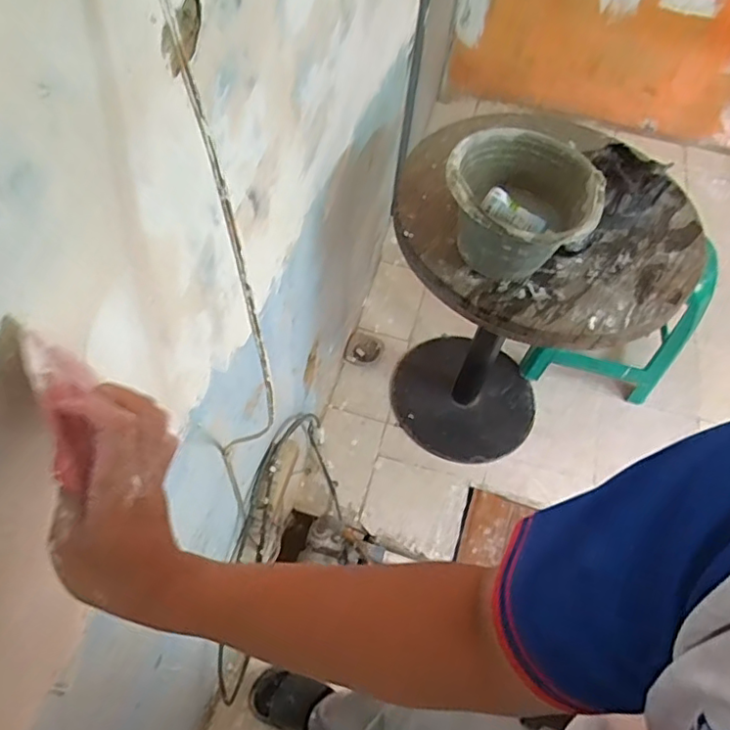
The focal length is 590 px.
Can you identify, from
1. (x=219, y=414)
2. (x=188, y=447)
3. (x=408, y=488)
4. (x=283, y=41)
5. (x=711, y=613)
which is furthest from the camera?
(x=408, y=488)

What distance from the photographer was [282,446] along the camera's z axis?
1.182 meters

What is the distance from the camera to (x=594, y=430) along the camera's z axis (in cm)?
174.8

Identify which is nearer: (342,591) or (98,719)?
(342,591)

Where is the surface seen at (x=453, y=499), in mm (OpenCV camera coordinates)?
(241, 367, 1599)

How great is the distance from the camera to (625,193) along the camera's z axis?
1080mm

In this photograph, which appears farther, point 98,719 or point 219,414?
point 219,414

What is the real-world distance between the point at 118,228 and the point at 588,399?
162.2 cm

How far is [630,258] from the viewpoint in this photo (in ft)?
3.594

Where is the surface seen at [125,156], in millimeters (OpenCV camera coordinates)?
(-177, -155, 434)

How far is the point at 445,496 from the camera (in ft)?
5.254

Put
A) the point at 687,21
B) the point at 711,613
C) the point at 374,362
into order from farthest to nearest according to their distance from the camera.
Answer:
the point at 687,21 > the point at 374,362 > the point at 711,613

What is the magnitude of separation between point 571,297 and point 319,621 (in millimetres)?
808

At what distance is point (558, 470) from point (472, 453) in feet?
0.805

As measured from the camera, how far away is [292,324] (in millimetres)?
1099

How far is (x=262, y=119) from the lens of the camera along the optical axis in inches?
27.36

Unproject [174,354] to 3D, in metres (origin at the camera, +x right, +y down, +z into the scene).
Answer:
(-0.203, -0.011, 0.625)

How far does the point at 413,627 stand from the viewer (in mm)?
381

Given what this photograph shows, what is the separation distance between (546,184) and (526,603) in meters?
0.899

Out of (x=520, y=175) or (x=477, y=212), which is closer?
(x=477, y=212)

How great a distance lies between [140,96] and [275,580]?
1.177ft

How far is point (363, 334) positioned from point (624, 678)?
168.5 cm

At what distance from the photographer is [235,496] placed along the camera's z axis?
3.293 feet
